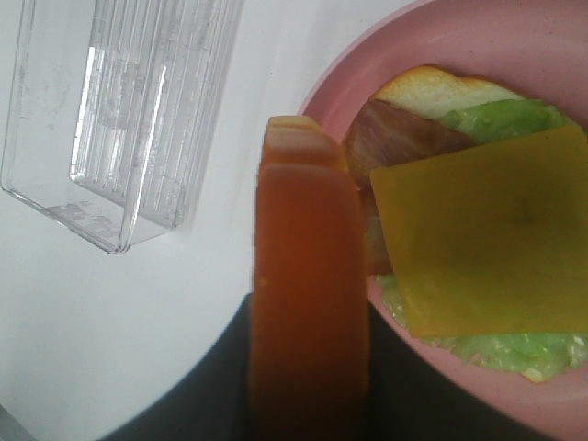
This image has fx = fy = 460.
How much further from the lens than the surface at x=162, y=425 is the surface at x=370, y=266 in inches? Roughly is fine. 6 in.
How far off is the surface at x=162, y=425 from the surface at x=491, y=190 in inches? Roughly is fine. 7 in.
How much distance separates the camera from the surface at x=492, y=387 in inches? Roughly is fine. 9 in.
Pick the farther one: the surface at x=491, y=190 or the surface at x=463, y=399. The surface at x=491, y=190.
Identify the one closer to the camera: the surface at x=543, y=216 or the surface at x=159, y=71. The surface at x=543, y=216.
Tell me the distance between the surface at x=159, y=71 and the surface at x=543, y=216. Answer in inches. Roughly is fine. 10 in.
